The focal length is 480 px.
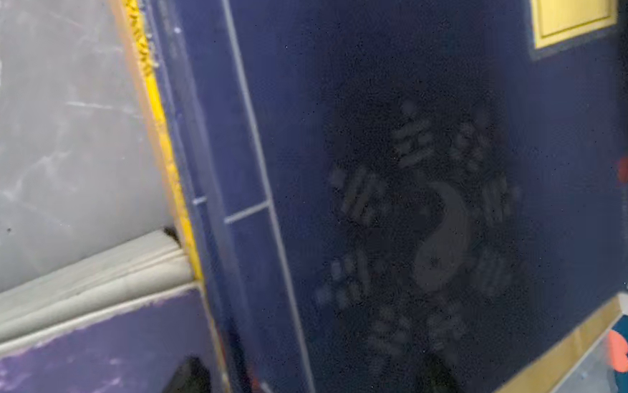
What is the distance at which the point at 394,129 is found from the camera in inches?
4.11

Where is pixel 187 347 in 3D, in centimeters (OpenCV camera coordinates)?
(-3.1, 3.4, 12.8)

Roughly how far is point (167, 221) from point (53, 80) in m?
0.054

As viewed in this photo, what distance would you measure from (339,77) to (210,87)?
2.6cm

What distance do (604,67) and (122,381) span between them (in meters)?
0.147

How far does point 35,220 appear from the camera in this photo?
141mm

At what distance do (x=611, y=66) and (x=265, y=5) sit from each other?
0.104 metres

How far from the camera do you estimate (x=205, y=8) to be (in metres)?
0.080

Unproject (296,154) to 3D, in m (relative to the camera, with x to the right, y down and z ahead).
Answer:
(-0.003, -0.008, 0.095)

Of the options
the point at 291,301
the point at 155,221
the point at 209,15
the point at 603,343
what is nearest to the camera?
the point at 209,15

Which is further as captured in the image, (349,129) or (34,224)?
(34,224)

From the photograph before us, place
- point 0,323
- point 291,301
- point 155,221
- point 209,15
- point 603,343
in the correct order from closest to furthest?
point 209,15
point 291,301
point 0,323
point 155,221
point 603,343

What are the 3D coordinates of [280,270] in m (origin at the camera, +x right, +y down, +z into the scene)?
(-0.006, 0.013, 0.100)

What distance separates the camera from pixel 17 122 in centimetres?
13.4

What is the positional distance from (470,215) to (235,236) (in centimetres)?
5.9

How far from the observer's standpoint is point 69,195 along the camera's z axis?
0.145 metres

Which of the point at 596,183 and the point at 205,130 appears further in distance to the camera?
the point at 596,183

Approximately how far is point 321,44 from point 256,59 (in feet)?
0.045

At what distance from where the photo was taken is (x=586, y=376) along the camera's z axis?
32.5 cm

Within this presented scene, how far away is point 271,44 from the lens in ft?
0.285

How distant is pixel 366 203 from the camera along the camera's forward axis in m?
0.105

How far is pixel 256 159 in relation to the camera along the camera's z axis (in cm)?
9.2

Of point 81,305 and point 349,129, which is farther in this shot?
point 81,305
